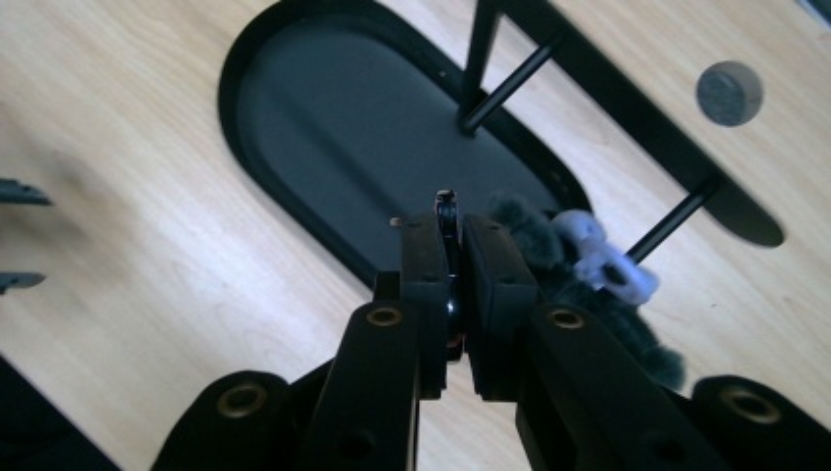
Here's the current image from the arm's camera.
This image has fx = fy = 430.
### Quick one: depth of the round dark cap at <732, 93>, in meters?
Roughly 0.318 m.

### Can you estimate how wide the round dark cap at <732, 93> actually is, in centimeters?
roughly 5.0 cm

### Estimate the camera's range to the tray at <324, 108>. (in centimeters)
I'd say 32.1 cm.

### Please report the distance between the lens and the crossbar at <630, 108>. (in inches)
Estimated at 5.2 in.

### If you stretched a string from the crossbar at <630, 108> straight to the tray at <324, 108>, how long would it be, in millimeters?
Close to 239 mm.

